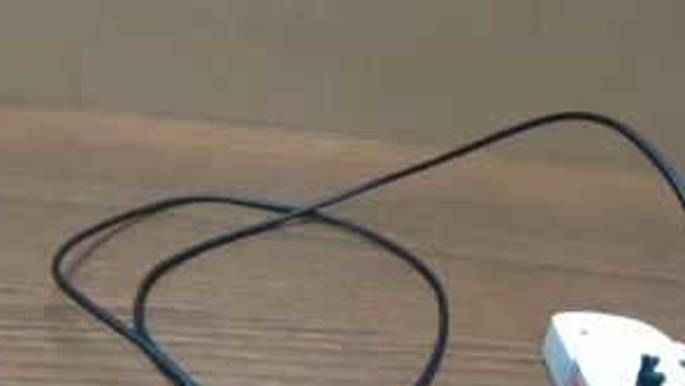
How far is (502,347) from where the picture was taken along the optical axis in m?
0.417

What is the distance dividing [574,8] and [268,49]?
24.0 cm

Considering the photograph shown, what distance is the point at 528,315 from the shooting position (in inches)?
17.57

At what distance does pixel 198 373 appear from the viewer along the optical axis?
36.2 centimetres

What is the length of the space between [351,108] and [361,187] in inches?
4.04

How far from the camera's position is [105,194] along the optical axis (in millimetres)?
498

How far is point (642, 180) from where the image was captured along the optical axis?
63.2cm

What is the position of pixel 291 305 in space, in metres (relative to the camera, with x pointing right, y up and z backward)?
(-0.029, -0.062, -0.420)

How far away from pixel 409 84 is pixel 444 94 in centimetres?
3.0

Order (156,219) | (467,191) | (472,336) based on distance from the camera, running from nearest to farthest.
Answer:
(472,336) < (156,219) < (467,191)

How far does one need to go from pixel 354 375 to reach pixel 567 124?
0.346 meters

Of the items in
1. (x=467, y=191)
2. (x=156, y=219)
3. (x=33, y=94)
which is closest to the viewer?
(x=156, y=219)

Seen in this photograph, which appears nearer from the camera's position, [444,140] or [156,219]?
[156,219]

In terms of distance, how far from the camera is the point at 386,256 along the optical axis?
0.478m

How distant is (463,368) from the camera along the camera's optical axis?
1.301ft

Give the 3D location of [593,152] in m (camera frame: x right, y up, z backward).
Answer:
(0.206, 0.035, -0.650)

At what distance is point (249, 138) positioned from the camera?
60.2 centimetres

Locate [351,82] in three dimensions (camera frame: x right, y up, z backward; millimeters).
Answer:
(6, 91, -617)

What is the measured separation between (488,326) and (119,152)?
11.56 inches

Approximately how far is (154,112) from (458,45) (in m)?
0.255

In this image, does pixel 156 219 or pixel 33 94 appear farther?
pixel 33 94

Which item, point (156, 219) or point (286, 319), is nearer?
point (286, 319)

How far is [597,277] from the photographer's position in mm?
493
